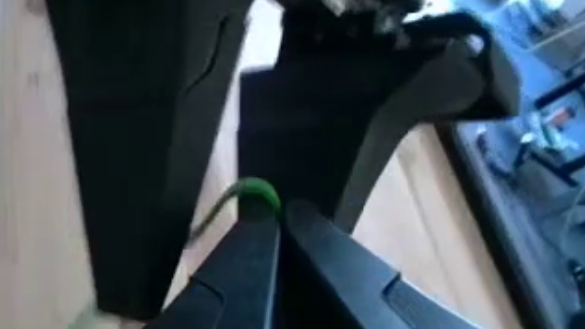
Tell me whether the spot at [536, 182] is closer to the camera than the spot at [119, 228].

No

Tell me whether the spot at [100, 85] is closer to the camera than the spot at [491, 313].

Yes

Tell me whether the spot at [194, 52] is closer to the camera than the spot at [417, 241].

Yes

does the spot at [23, 100] sit further than 600 millimeters away from the lens

No

